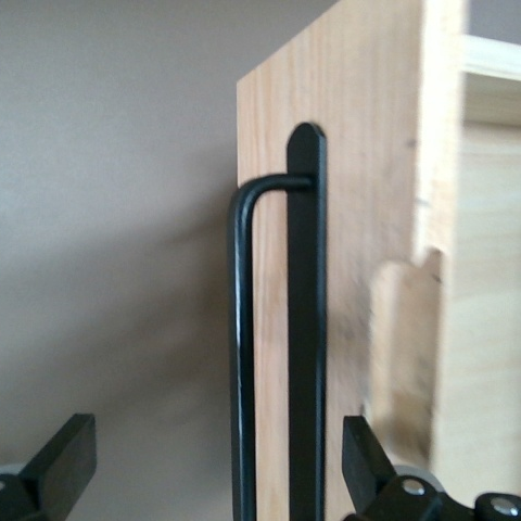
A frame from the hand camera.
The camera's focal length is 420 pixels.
Query: how to center the jaws on the long thin black bar handle @ (x=303, y=181)? left or right, up or down, how much
Report lengths in centimetres. Roughly is fine.
Result: Right 4 cm and up 8 cm.
Query: Along the approach vector, what's the offset from the TCP to the long thin black bar handle @ (x=303, y=181)? Report lengths in centimetres. Roughly is fine.
Result: 2 cm.
